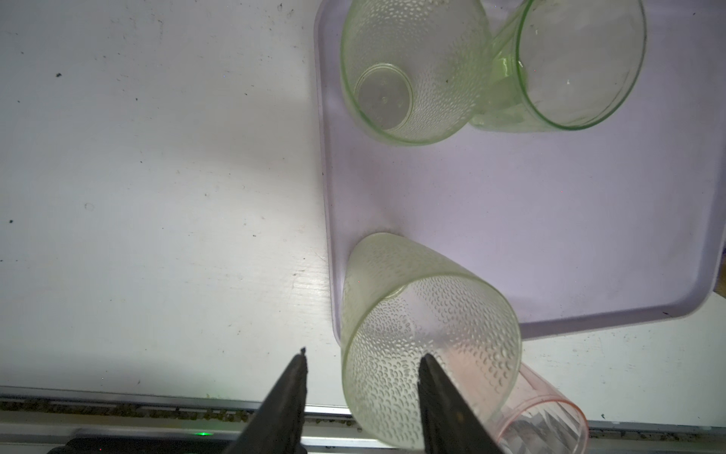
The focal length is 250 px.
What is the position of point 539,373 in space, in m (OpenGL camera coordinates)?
(0.183, -0.147, -0.264)

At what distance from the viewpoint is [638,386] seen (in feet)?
0.937

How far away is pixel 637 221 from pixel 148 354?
44.9cm

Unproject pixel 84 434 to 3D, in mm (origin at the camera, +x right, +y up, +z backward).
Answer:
(-234, -168, -215)

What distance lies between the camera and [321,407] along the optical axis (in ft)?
0.835

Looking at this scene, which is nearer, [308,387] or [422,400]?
[422,400]

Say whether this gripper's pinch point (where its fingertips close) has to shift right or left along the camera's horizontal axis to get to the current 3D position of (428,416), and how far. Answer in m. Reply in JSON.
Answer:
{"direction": "right", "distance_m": 0.023}

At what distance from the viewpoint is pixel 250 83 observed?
18.3cm

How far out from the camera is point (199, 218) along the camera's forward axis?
195 mm

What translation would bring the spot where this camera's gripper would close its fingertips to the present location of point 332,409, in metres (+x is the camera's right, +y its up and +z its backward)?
(-0.028, -0.126, -0.162)

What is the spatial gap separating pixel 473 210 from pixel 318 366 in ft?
0.619

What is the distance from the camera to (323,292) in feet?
0.716

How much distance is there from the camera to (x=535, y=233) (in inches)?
9.04

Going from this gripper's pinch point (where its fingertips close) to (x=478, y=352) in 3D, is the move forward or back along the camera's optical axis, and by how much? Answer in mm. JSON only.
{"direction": "forward", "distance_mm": 32}

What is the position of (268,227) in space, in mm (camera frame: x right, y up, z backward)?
(-74, -5, -202)

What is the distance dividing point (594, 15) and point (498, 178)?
4.14 inches

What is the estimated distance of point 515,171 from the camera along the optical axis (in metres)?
0.217

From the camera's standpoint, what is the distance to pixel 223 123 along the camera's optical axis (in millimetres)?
185

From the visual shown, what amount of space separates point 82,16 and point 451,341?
0.976ft

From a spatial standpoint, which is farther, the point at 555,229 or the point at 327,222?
the point at 555,229

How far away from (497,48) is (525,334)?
8.95 inches

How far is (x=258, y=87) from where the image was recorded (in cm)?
18.4

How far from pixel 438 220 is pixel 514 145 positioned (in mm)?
85

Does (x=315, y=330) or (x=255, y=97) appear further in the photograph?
(x=315, y=330)

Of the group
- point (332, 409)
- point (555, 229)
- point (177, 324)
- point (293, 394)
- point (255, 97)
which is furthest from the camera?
point (332, 409)

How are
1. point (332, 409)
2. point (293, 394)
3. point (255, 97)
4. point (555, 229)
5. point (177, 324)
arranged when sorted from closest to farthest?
point (293, 394), point (255, 97), point (177, 324), point (555, 229), point (332, 409)

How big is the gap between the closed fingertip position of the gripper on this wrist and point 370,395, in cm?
3.4
